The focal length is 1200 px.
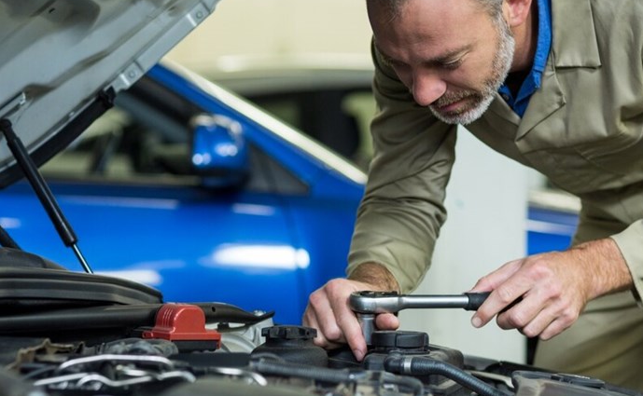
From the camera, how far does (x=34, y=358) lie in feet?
4.85

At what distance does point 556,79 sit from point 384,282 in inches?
19.0

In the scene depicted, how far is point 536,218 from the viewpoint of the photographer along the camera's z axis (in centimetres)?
350

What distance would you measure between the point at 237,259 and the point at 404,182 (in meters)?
0.76

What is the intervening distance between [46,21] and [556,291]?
3.05ft

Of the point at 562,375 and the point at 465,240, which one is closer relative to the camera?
the point at 562,375

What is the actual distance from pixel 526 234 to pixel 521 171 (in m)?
0.31

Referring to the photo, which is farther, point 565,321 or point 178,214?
point 178,214

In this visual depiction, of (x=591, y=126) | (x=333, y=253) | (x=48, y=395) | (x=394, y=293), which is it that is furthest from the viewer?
(x=333, y=253)

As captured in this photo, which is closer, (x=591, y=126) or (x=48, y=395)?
(x=48, y=395)

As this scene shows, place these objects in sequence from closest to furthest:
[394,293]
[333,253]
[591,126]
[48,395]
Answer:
[48,395]
[394,293]
[591,126]
[333,253]

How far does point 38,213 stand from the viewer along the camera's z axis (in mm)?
3201

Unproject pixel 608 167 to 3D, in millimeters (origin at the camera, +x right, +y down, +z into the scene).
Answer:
(558, -60, 2316)

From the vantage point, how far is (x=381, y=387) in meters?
1.45

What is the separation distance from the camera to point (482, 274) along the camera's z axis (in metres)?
3.14

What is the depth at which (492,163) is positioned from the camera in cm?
310

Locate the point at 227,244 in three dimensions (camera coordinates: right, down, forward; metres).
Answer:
(-0.24, 0.12, 3.12)

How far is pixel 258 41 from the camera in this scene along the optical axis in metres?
8.33

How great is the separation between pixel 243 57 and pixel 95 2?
635cm

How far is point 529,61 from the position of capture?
7.10 feet

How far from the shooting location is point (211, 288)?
10.1 feet

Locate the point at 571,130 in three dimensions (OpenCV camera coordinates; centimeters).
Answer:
(46, -12, 219)

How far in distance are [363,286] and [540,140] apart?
49cm
